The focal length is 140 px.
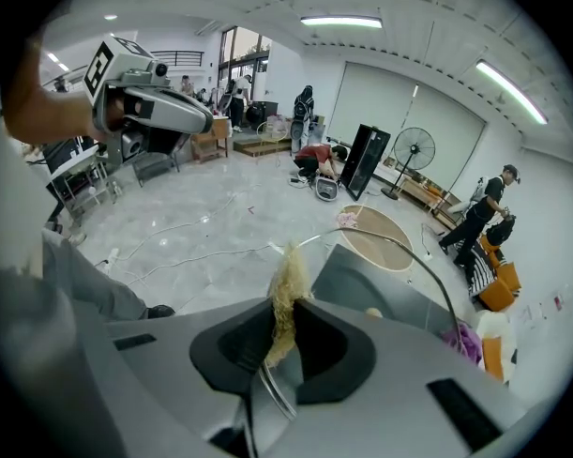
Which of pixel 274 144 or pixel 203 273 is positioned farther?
pixel 274 144

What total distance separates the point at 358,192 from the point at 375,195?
2.389 ft

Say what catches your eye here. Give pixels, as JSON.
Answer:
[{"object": "fibre", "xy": [287, 290]}]

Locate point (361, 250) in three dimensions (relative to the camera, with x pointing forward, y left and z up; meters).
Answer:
(1.017, -0.581, -0.164)

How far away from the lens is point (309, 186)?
2127 mm

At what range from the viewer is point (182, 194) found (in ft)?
5.078

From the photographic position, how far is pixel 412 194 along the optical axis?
278.7 cm

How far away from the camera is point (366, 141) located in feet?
5.610

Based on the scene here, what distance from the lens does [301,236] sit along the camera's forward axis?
1.345 meters

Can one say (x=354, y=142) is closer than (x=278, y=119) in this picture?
Yes

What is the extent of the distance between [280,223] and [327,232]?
47.8cm

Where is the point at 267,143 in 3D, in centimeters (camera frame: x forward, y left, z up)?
(324.7, 47.7, 216.9)

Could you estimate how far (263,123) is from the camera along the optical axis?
3473 mm

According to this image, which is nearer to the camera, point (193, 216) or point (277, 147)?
point (193, 216)

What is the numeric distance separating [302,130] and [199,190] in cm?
260.0

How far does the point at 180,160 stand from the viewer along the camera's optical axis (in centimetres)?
215.5

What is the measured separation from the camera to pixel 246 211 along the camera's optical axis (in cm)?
148.7

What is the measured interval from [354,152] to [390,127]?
71.44 inches
